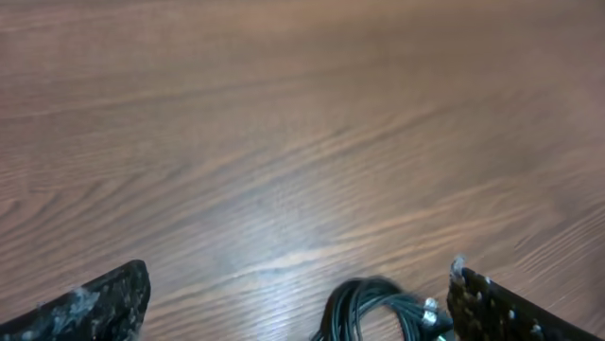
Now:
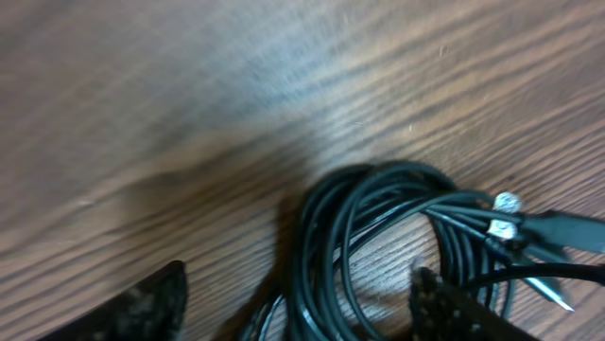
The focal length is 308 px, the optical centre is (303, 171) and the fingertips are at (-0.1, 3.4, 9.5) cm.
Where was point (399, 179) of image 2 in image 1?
[377, 285]
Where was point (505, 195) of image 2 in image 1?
[430, 299]
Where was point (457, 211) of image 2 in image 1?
[407, 304]
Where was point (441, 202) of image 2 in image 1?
[397, 298]
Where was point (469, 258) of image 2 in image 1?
[417, 335]
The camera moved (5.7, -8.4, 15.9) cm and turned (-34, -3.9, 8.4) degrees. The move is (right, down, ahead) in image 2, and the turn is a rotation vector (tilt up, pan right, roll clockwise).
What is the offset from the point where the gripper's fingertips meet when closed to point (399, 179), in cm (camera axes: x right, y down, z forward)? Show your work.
In image 1: (377, 285)
Lens distortion: small
Without the rotation = (377, 285) rotated by (34, 3.9, -8.4) degrees = (400, 83)
Disparity in y = 83 - 179 = -96 px
Pixels from centre = 83 - 171 = -88 px
Depth = (focal length × move down - pixels from centre × move ahead) / disparity = (308 × (-8.4) - (-88) × 15.9) / (-96) = (-2587.2 - (-1399.2)) / (-96) = -1188 / (-96) = 12.4 cm
Right of the camera = (x - centre x) × depth / focal length = (399 - 303) × 12.4 / 308 = 3.9 cm
Down from the camera = (y - centre y) × depth / focal length = (179 - 171) × 12.4 / 308 = 0.3 cm
Offset = (right, down, depth) - fingertips = (3.9, 0.3, 12.4) - (-0.1, 3.4, 9.5) = (4.0, -3.1, 2.9) cm
Between the fingers? no
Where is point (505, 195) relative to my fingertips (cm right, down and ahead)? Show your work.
In image 1: (430, 299)
Lens distortion: small
Without the rotation = (430, 299) rotated by (34, 3.9, -8.4) degrees = (453, 89)
Disparity in y = 89 - 195 = -106 px
Pixels from centre = 89 - 171 = -82 px
Depth = (focal length × move down - pixels from centre × move ahead) / disparity = (308 × (-8.4) - (-82) × 15.9) / (-106) = (-2587.2 - (-1303.8)) / (-106) = -1283.4 / (-106) = 12.1 cm
Right of the camera = (x - centre x) × depth / focal length = (505 - 303) × 12.1 / 308 = 7.9 cm
Down from the camera = (y - centre y) × depth / focal length = (195 - 171) × 12.1 / 308 = 0.9 cm
Offset = (right, down, depth) - fingertips = (7.9, 0.9, 12.1) - (-0.1, 3.4, 9.5) = (8.0, -2.5, 2.6) cm
Between the fingers? no
